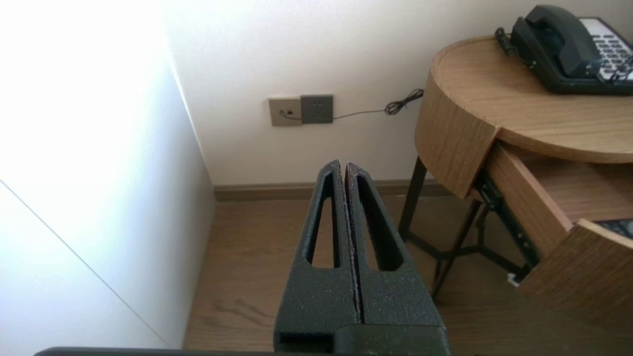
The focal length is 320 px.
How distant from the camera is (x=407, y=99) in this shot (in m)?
0.90

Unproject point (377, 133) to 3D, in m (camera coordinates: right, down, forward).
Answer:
(0.181, -0.144, 0.987)

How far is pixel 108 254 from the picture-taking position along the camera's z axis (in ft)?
1.83

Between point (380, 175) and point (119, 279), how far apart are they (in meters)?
0.82

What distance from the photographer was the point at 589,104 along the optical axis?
507 mm

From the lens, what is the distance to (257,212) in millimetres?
1133

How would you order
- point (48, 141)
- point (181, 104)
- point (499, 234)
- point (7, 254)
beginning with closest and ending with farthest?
1. point (7, 254)
2. point (48, 141)
3. point (181, 104)
4. point (499, 234)

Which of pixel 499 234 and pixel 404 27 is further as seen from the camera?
pixel 499 234

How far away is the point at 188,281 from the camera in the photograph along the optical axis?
0.90 meters

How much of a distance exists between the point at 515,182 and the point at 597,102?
0.696 ft

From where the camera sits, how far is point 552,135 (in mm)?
450

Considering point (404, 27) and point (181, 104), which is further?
point (181, 104)

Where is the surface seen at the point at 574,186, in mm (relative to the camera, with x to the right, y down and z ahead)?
(416, 10, 519)

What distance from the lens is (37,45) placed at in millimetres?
415

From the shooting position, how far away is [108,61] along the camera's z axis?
0.56 meters

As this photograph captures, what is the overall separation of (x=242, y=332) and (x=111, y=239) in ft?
1.51

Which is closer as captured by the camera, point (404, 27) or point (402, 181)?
point (404, 27)

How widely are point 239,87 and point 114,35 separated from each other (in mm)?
325

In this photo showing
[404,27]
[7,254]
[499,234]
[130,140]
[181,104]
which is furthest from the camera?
[499,234]

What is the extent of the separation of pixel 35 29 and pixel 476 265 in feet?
3.60

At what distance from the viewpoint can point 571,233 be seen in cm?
34.9

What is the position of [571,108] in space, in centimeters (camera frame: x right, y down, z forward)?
(39.6, -11.4, 50.1)

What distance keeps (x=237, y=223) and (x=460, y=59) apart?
828 millimetres
